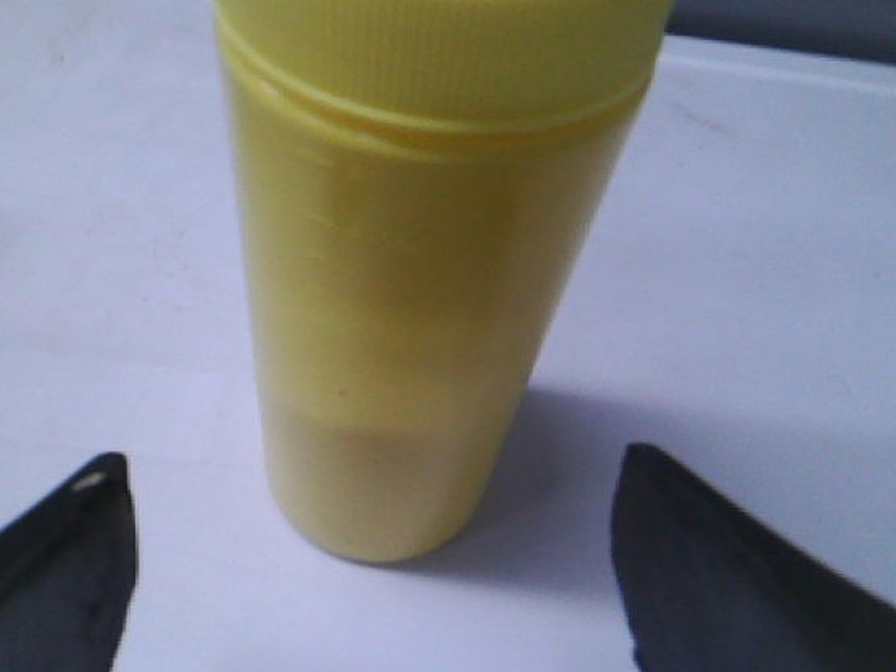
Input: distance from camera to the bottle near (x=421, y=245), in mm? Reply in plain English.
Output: 116 millimetres from the camera.
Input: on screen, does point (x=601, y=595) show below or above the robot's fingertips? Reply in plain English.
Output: Point (x=601, y=595) appears below the robot's fingertips in the camera image.
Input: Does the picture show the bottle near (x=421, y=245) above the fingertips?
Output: Yes.
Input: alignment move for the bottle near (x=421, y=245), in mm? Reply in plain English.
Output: About 4 millimetres to the right and 36 millimetres up.
